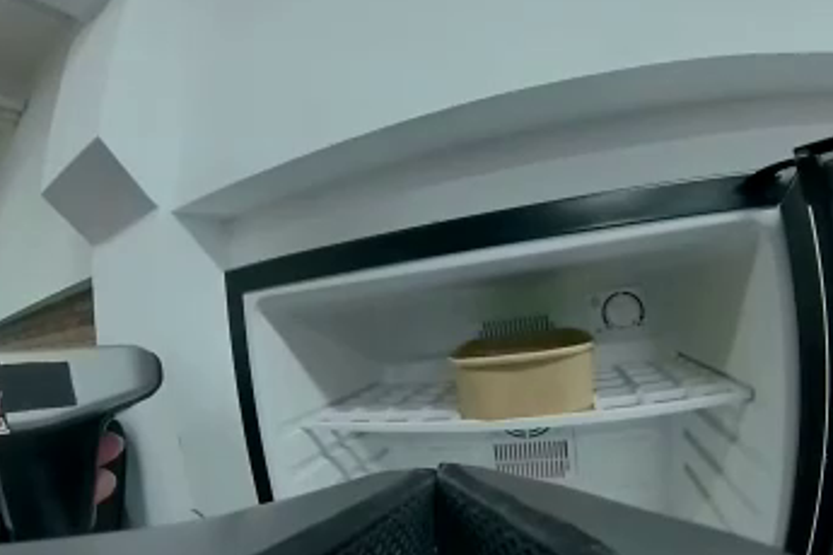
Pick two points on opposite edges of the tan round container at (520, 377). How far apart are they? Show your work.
True size ≈ 9.6 cm
Edge pixels: (457, 381), (591, 367)
Size in pixels = √((591 - 457)² + (381 - 367)²) = 135 px
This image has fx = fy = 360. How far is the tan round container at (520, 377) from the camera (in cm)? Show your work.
Distance = focal length · true size / size in pixels = 360 · 9.6 / 135 = 25.6 cm
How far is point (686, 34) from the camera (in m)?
0.402
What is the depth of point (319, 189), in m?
0.744
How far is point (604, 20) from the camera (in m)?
0.438
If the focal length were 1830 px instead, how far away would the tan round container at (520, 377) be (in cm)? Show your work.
Distance = focal length · true size / size in pixels = 1830 · 9.6 / 135 = 130.1 cm
